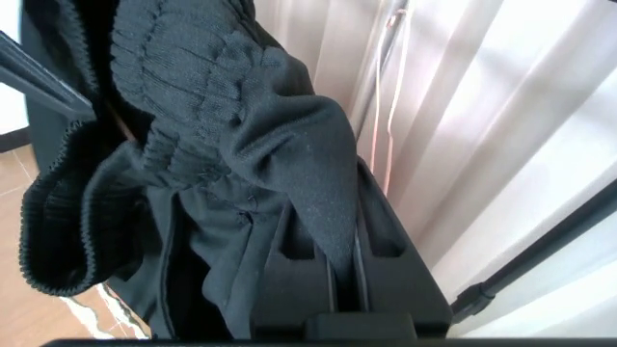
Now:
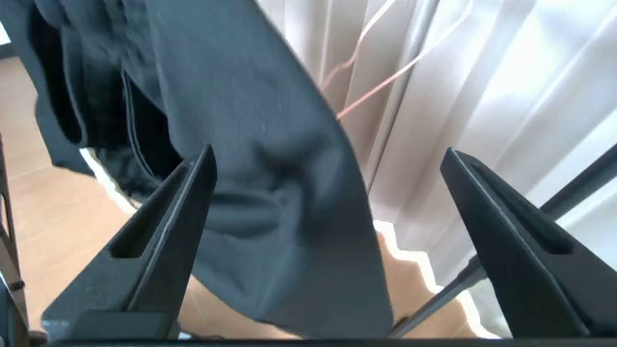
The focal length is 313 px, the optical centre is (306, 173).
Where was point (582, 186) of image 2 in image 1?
[571, 224]
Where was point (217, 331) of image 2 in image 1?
out of view
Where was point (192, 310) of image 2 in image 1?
out of view
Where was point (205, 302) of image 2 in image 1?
out of view
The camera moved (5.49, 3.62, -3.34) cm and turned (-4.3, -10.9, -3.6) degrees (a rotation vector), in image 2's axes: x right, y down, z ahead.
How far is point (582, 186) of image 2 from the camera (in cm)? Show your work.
Same point in image 1: (571, 224)
Lens distortion: small
Without the rotation = (571, 224) rotated by (4.3, 10.9, 3.6) degrees = (686, 230)
Shift in x = 686 − 582 = 104 px
Pixels from centre = 686 − 306 = 380 px
Depth = (focal length × move right − pixels from centre × move ahead) ÷ shift = (313 × 5.49 − 380 × (-3.34)) ÷ 104 = (1718.37 − (-1269.2)) ÷ 104 = 2987.57 ÷ 104 = 28.7 cm
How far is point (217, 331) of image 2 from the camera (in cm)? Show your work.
Same point in image 1: out of view, so can't triangulate
Estimated depth ≈ 111.9 cm
